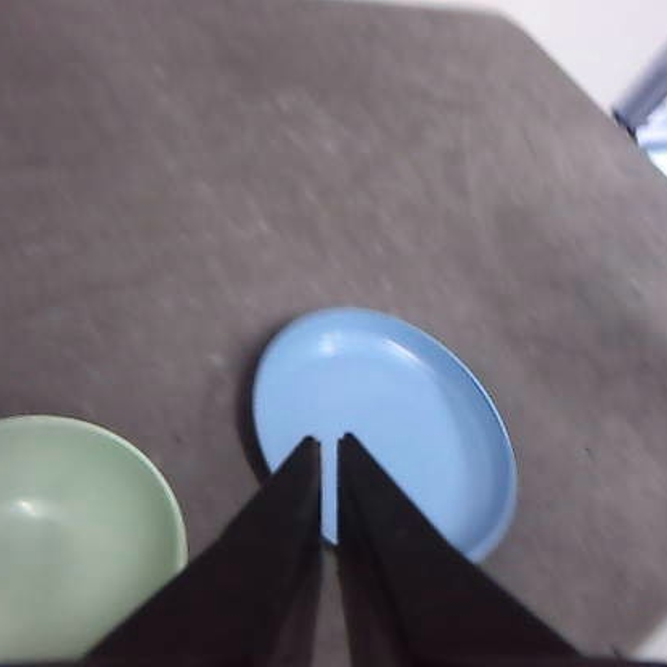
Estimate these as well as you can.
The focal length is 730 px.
The TCP must translate sideways to align with the green bowl at (26, 534), by 162 mm left.
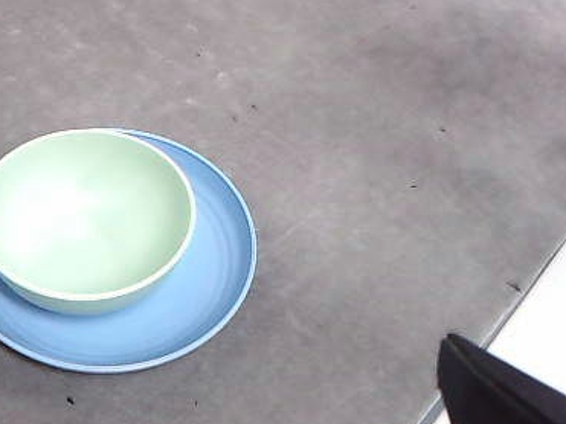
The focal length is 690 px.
The TCP must translate sideways to align with the blue plate at (148, 334), by 24 mm left.
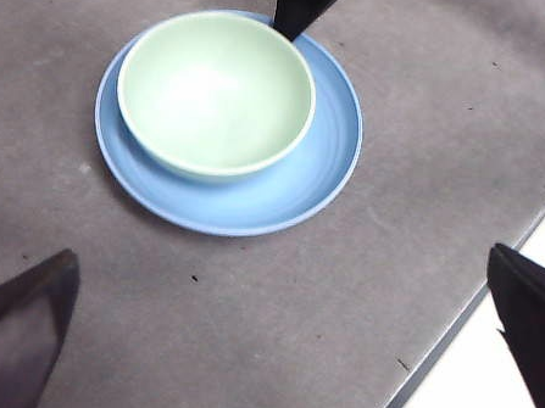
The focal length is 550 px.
The TCP must translate sideways to align with the blue plate at (270, 201), by 14 mm left.
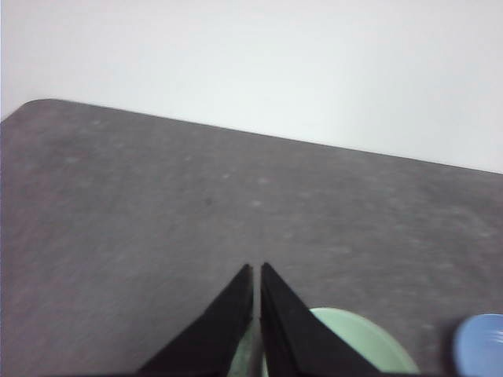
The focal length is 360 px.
The TCP must translate sideways to align with the blue plate at (479, 337), by 260 mm right.
